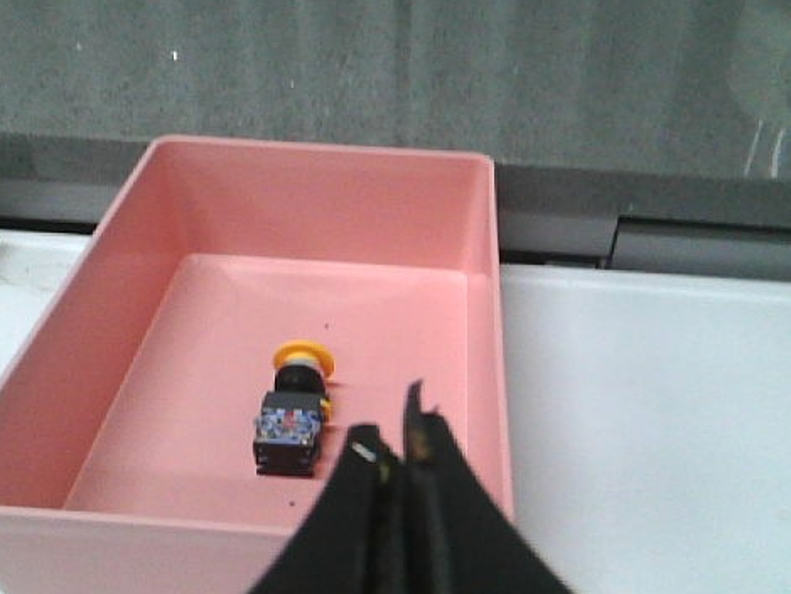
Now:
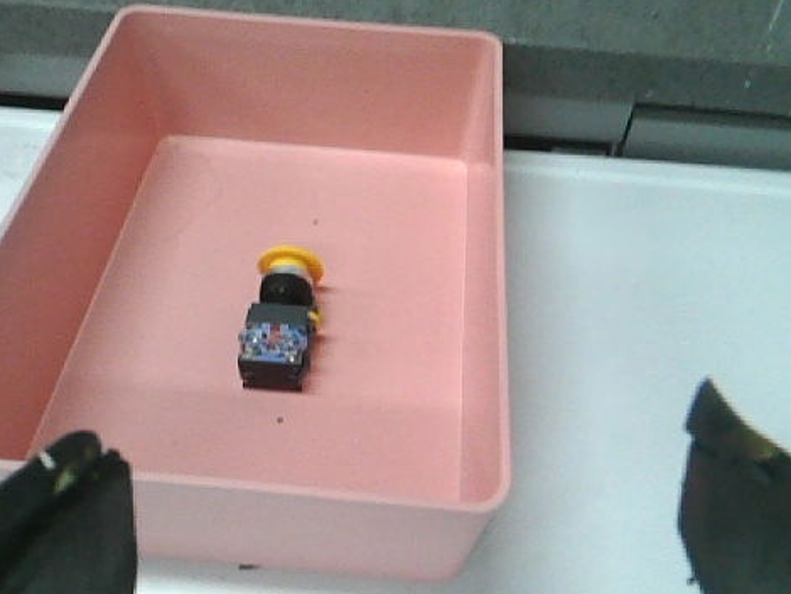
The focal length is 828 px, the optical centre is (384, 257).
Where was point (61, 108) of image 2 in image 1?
[93, 231]
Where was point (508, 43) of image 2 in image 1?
[500, 163]
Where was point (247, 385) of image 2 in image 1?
[260, 471]
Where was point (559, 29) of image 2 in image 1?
[545, 152]
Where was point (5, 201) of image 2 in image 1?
[38, 312]
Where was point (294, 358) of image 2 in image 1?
[307, 441]
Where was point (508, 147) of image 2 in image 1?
[504, 260]
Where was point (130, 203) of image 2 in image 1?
[154, 311]
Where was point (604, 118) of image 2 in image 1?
[592, 233]
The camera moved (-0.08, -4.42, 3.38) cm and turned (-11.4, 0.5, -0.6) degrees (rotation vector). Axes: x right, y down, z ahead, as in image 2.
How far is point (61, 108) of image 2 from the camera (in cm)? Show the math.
Match in image 1: (93, 231)
Lens distortion: small
Without the rotation = (93, 231) rotated by (11.4, -0.5, 0.6) degrees = (78, 59)
Parallax in y = 59 - 108 = -49 px
Pixels from centre = 59 - 257 = -198 px
Depth = (focal length * move down - pixels from centre * move ahead) / parallax = (828 * (-4.42) - (-198) * 3.38) / (-49) = (-3659.76 - (-669.24)) / (-49) = -2990.52 / (-49) = 61.0 cm
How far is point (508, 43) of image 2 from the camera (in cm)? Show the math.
Match in image 1: (500, 163)
Lens distortion: small
Without the rotation = (500, 163) rotated by (11.4, -0.5, 0.6) degrees = (499, -9)
Parallax in y = -9 - 43 = -52 px
Pixels from centre = -9 - 257 = -266 px
Depth = (focal length * move down - pixels from centre * move ahead) / parallax = (828 * (-4.42) - (-266) * 3.38) / (-52) = (-3659.76 - (-899.08)) / (-52) = -2760.68 / (-52) = 53.1 cm
